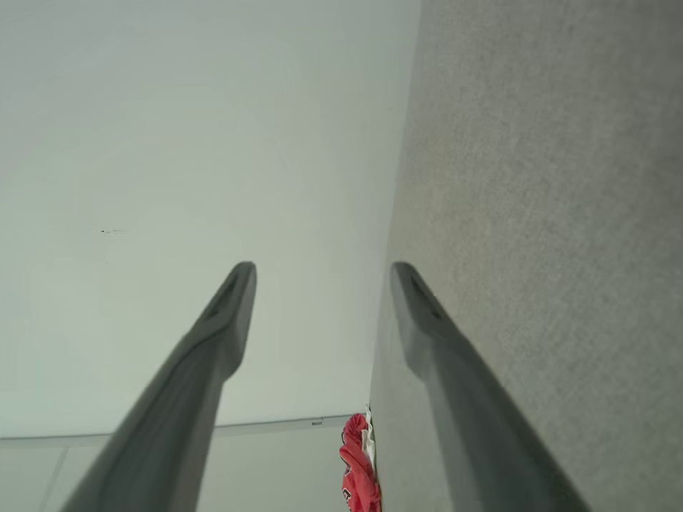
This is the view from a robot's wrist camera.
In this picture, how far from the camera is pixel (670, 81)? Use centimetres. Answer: roughly 11.2 centimetres
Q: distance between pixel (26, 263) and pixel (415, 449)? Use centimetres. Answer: roughly 82.8 centimetres
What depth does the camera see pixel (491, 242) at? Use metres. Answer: roughly 0.213 metres
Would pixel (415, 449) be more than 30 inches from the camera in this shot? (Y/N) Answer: N
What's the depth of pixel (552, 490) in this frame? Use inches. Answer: roughly 2.1 inches
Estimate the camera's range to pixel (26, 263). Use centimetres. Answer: roughly 67.5 centimetres
